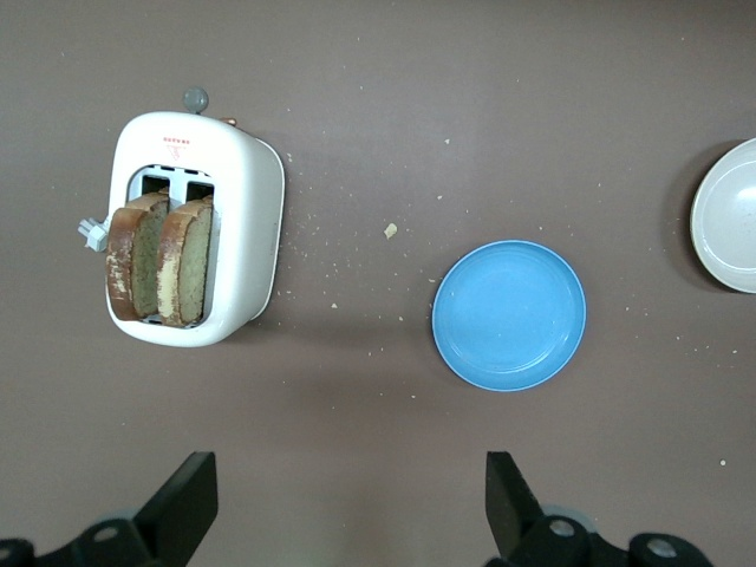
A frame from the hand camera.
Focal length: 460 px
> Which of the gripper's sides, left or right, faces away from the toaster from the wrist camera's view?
Right.
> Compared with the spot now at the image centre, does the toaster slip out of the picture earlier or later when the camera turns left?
Later.
